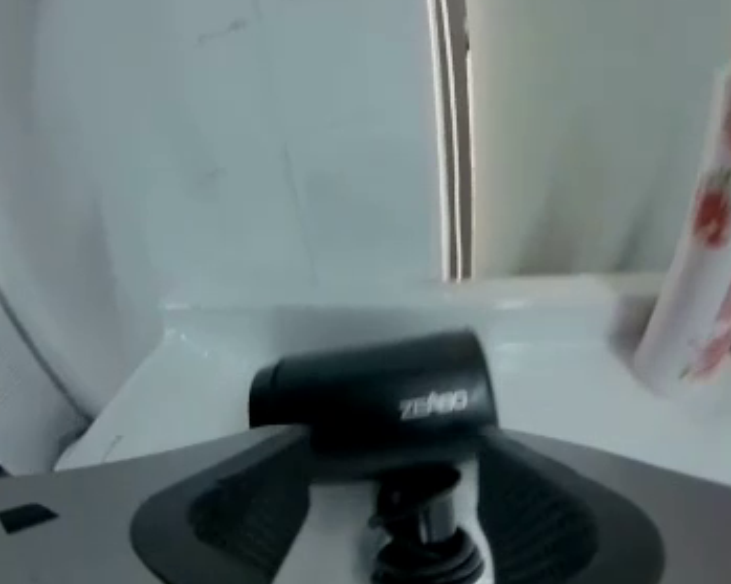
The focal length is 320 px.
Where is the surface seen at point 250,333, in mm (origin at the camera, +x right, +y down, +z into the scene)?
(-96, 35, 257)

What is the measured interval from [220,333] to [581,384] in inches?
11.20

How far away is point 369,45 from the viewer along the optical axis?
0.519ft

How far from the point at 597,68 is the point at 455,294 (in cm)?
28.6

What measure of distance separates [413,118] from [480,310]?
13.5cm

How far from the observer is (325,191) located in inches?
8.91

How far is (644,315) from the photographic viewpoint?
0.605 feet

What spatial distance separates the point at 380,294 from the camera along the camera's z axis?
0.230 m

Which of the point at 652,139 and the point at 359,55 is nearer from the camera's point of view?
the point at 359,55

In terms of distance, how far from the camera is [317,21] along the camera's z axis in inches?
5.99

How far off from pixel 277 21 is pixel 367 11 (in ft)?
0.192

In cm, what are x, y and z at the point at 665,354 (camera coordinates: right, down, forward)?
(19.0, 4.4, 15.3)

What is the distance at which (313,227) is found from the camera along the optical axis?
245 mm

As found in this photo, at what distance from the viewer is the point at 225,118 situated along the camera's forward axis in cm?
20.8

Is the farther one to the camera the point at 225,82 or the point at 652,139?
the point at 652,139

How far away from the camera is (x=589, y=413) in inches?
6.69

